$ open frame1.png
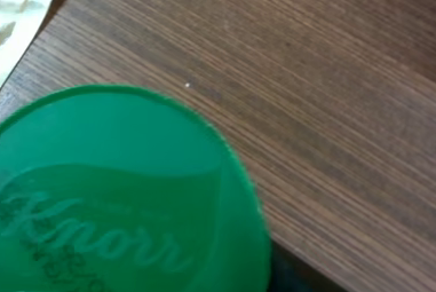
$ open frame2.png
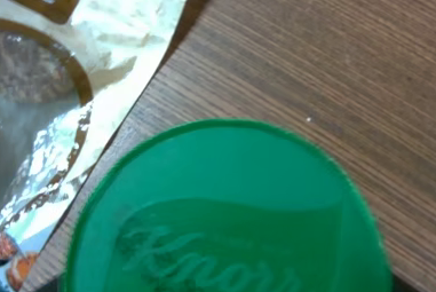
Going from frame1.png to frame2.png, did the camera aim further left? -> yes
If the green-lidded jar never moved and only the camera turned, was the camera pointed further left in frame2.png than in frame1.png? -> yes
